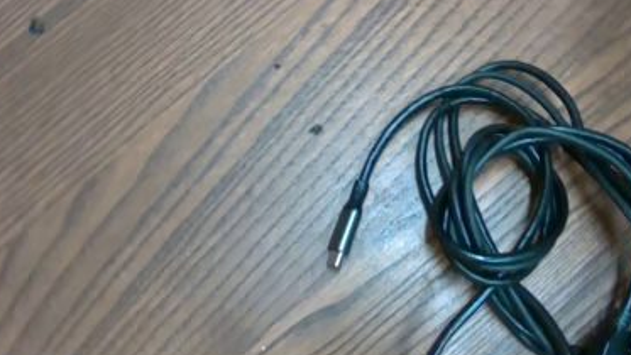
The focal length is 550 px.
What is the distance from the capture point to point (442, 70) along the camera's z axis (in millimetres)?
276

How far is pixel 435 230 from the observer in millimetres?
237

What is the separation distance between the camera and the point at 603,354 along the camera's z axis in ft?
0.716

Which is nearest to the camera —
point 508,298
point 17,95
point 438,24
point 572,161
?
point 508,298

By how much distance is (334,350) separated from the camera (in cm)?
24.9

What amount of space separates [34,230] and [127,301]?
0.062 m

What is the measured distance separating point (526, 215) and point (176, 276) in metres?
0.170

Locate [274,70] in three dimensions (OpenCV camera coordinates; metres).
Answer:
(-0.020, -0.054, 0.288)

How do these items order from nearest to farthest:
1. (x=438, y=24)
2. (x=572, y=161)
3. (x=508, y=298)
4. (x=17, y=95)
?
1. (x=508, y=298)
2. (x=572, y=161)
3. (x=438, y=24)
4. (x=17, y=95)

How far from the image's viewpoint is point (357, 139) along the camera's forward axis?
0.273m

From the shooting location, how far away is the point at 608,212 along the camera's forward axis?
9.75 inches

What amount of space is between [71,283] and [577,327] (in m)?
0.242

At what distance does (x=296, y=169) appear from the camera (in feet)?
0.897

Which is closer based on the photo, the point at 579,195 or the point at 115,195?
the point at 579,195

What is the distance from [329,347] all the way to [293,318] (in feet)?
0.070

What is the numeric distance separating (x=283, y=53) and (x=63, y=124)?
0.120 meters

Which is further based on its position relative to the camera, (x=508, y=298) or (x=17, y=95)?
(x=17, y=95)

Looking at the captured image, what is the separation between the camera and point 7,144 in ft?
0.979

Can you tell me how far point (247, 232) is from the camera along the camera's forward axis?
0.883ft

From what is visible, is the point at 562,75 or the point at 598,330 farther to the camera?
the point at 562,75

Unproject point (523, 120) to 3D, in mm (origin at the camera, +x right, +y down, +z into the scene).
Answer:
(100, -27, 260)

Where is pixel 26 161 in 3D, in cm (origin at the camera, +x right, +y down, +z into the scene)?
(-14.8, -0.8, 29.5)

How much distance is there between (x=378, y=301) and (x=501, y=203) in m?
0.075
